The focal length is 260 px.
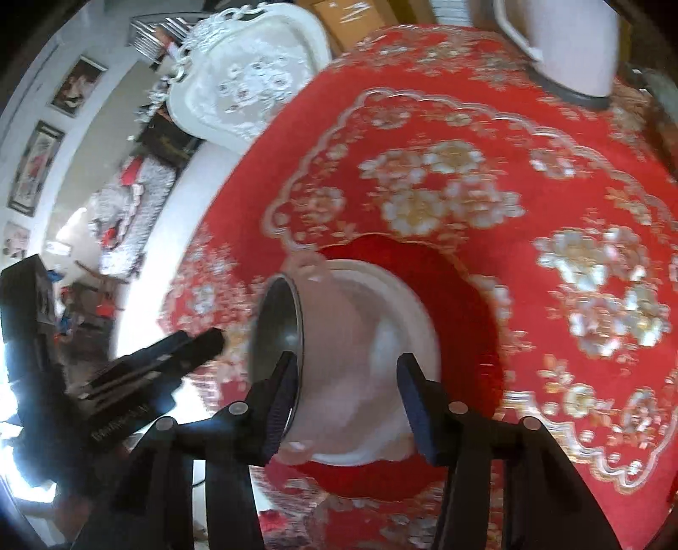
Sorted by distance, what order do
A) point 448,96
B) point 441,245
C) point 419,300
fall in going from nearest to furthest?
1. point 419,300
2. point 441,245
3. point 448,96

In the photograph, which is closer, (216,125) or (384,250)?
(384,250)

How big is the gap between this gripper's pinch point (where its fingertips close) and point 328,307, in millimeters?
30

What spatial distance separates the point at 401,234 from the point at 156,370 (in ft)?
0.72

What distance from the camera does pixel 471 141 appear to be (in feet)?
0.72

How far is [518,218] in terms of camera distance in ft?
0.61

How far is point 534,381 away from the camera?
0.15 metres

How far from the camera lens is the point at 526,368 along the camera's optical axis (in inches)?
6.33

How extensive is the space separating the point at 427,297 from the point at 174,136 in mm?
3443

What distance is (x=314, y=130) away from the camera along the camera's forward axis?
1.094ft

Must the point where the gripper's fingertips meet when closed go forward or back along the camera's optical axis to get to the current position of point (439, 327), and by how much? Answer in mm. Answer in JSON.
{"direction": "forward", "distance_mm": 24}

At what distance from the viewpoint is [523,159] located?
0.19 meters

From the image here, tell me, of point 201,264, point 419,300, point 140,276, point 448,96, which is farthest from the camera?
point 140,276

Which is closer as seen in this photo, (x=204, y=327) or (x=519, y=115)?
(x=519, y=115)

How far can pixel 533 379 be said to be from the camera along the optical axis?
0.510 ft

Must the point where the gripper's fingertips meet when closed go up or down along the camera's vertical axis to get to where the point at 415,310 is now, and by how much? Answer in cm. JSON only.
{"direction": "up", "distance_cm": 2.5}

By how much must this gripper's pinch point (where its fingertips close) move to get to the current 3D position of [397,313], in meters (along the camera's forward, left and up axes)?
(0.018, -0.028, 0.024)

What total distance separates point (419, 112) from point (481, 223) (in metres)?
0.17

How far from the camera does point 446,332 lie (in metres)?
0.15

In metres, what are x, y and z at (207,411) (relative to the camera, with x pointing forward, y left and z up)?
(0.300, 0.193, -0.169)

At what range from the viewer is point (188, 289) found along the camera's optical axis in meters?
0.38

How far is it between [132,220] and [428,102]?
3.38m

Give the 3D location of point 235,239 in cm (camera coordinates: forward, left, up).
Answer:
(34.7, 15.9, 7.4)

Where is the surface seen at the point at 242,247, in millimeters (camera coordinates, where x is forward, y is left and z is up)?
(334, 142, 59)

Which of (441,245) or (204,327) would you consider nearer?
(441,245)

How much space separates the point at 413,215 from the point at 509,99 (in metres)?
0.22

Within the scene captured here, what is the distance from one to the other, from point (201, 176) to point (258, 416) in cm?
278.8
